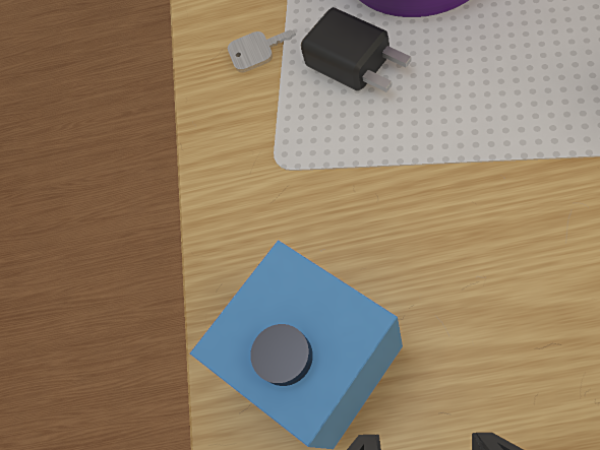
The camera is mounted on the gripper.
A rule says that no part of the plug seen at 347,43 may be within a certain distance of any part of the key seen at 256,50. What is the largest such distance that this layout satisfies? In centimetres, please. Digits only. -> 2.3
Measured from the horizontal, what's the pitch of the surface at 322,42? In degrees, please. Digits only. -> 2
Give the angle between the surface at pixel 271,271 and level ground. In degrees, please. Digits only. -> 0
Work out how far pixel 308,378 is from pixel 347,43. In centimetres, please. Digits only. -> 21.7
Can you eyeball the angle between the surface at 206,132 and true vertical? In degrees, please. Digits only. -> 90
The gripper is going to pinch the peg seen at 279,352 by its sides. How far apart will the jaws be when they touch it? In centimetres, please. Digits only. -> 2.4
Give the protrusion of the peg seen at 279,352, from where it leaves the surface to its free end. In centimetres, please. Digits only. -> 0.9
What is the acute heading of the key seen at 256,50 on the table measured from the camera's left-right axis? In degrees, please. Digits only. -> 20
